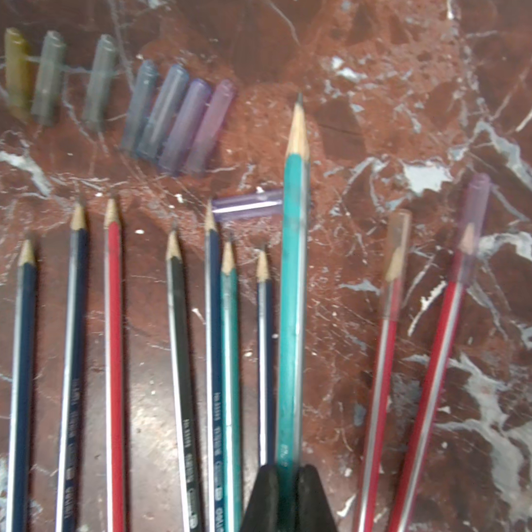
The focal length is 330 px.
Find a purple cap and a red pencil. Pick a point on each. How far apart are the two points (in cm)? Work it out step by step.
Purple cap: at (206, 138), depth ~ 16.3 cm
Red pencil: at (477, 192), depth ~ 14.6 cm
Difference in the image plane ~ 12.8 cm
Depth difference = 16.3 - 14.6 = 1.7 cm
Straight-line distance = sqrt(difference in the image plane**2 + depth difference**2) = sqrt(12.8**2 + 1.7**2) = 12.9 cm
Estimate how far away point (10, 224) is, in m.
0.176
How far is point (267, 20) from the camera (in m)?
0.172
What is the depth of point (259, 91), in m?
0.168
